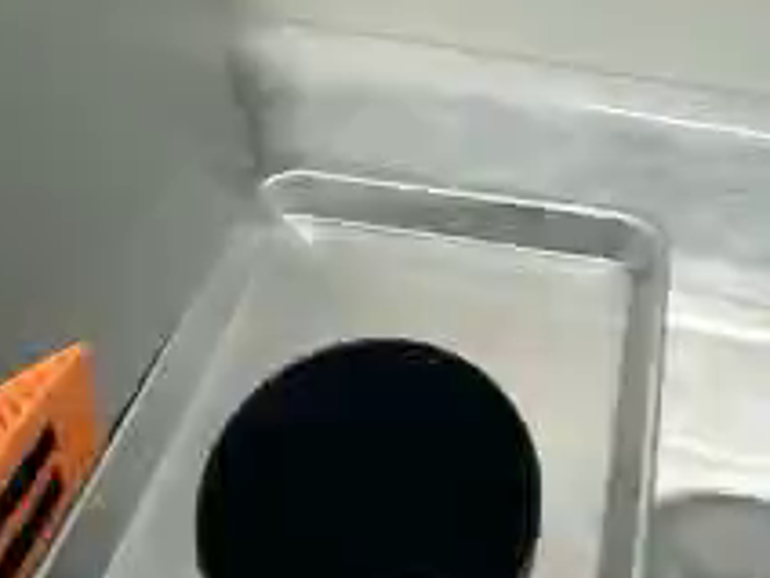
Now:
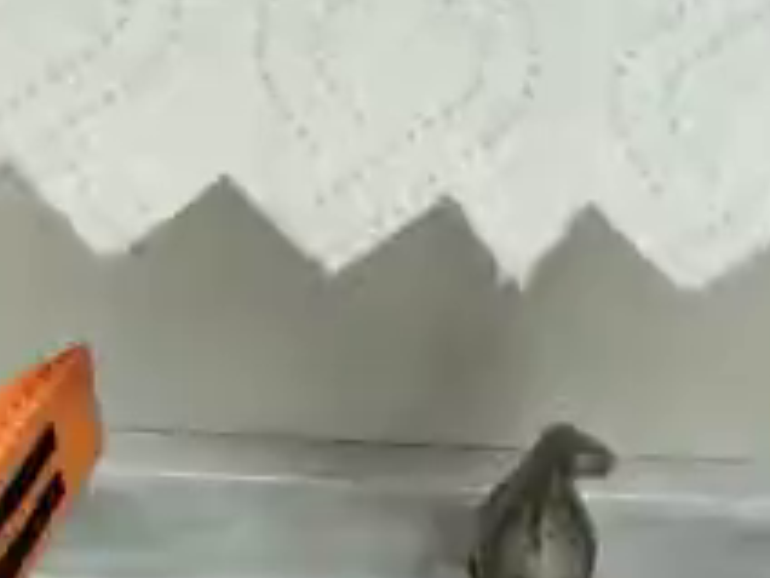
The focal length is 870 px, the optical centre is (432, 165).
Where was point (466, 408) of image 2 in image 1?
out of view
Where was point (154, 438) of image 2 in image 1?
out of view
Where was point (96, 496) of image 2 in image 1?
out of view
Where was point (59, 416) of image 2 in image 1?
on the gripper
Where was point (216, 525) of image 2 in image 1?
out of view
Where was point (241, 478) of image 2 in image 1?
out of view
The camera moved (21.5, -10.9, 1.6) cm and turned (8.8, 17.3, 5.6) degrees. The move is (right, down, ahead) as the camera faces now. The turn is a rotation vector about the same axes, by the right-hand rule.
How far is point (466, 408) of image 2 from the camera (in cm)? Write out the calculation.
Match in image 1: out of view, so can't triangulate
Depth by eye ≈ 43.9 cm
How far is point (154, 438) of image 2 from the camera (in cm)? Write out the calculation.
Match in image 1: out of view, so can't triangulate
Depth by eye ≈ 44.6 cm
